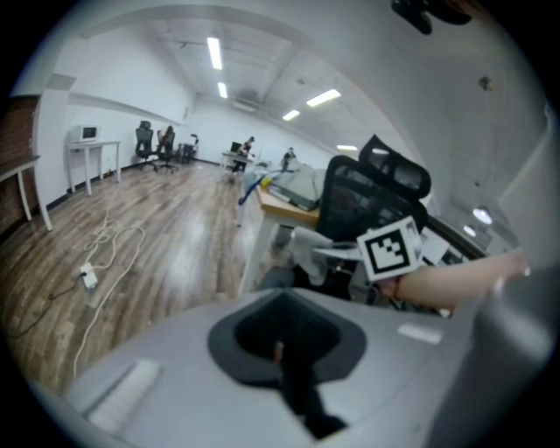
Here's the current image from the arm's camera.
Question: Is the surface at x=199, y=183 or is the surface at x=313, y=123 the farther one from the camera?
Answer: The surface at x=313, y=123

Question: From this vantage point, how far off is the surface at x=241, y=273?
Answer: 1.02 meters

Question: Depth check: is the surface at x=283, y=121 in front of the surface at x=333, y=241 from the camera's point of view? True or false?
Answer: False

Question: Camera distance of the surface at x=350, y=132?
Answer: 3.99 meters

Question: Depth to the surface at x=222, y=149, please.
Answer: 4.80 meters

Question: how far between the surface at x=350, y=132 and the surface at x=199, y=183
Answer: 5.30 meters

